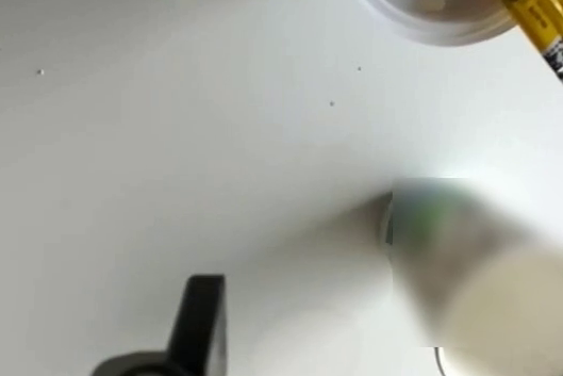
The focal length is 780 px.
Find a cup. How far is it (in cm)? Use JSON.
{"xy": [511, 295], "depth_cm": 36.3}
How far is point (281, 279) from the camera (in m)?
0.45
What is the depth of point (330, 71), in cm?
40.4
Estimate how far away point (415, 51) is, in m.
0.41
